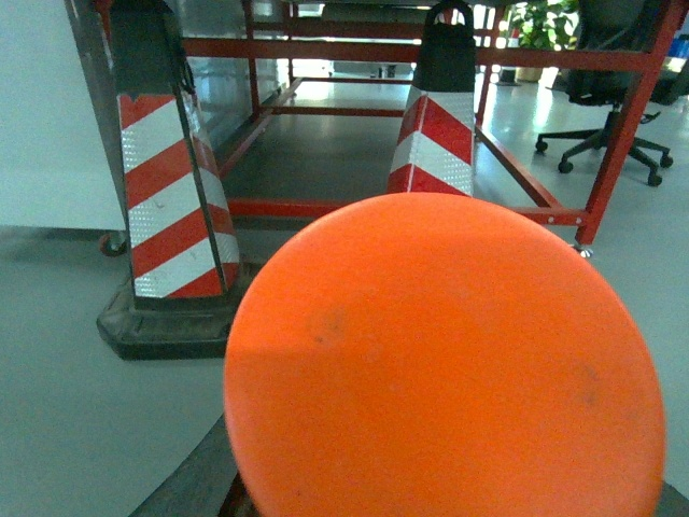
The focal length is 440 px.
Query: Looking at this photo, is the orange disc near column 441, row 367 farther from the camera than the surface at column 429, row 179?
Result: no
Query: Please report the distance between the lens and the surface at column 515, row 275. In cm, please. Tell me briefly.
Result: The camera is separated from the surface at column 515, row 275 by 7.3 centimeters.
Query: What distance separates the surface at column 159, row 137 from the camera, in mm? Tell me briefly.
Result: Measured from the camera, the surface at column 159, row 137 is 775 millimeters away.
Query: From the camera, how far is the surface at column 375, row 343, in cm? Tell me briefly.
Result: Measured from the camera, the surface at column 375, row 343 is 7.0 centimeters away.
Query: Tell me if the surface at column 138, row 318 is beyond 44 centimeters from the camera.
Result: yes
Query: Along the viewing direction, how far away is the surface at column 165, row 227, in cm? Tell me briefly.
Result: The depth of the surface at column 165, row 227 is 84.3 centimeters.
